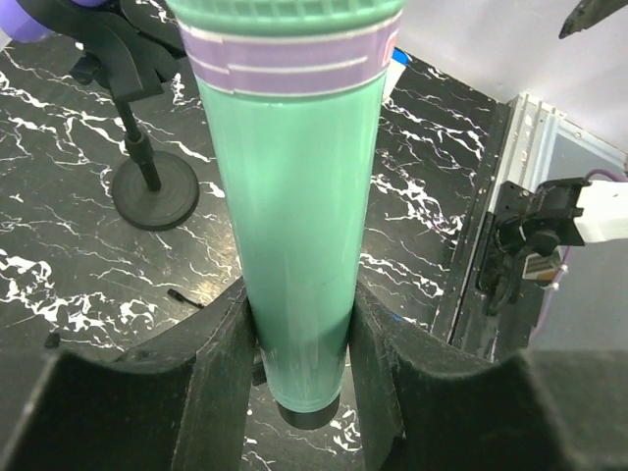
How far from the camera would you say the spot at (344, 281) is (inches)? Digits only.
4.0

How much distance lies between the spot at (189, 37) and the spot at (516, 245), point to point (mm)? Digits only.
617

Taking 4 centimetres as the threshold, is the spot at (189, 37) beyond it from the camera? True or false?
true

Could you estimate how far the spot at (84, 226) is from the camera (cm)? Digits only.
48.4

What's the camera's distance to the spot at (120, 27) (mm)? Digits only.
220

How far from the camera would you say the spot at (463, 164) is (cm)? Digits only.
63.8

